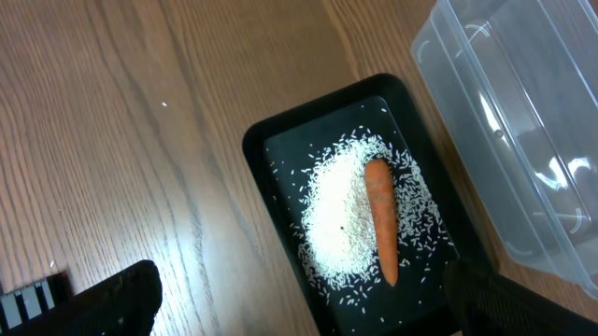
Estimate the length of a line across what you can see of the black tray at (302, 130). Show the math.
Actual span ≈ 20.1 cm
Edges: (288, 256), (452, 186)
Apparent span = √((452 - 288)² + (256 - 186)²) = 178 px
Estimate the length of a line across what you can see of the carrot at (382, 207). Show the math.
Actual span ≈ 13.6 cm
Edges: (375, 160), (395, 282)
Apparent span = √((395 - 375)² + (282 - 160)²) = 124 px
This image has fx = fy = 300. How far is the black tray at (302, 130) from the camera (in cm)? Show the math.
Distance from the camera = focal length × actual span / apparent span = 300 × 20.1 / 178 = 33.9 cm
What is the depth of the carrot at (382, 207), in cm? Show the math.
Distance from the camera = focal length × actual span / apparent span = 300 × 13.6 / 124 = 32.9 cm
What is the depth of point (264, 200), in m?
0.332
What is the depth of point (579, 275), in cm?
25.5
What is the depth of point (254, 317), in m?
0.327
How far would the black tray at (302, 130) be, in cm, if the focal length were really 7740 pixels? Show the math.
Distance from the camera = focal length × actual span / apparent span = 7740 × 20.1 / 178 = 874.0 cm
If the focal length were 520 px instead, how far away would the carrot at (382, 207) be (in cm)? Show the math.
Distance from the camera = focal length × actual span / apparent span = 520 × 13.6 / 124 = 57.0 cm
